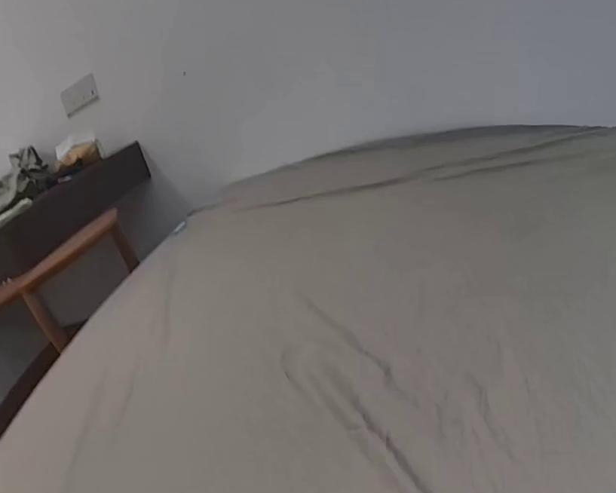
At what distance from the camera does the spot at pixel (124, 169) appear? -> 138 centimetres.
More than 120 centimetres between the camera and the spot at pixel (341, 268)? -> No.
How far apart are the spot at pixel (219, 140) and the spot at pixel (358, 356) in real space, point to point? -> 109 centimetres.
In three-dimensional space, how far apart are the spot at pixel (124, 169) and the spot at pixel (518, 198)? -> 120 centimetres.
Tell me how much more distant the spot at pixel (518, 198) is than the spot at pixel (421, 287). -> 16 centimetres.
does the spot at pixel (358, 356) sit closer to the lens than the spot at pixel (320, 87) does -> Yes.
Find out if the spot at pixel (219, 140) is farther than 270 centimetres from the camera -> No.
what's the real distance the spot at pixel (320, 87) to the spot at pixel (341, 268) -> 76 centimetres.
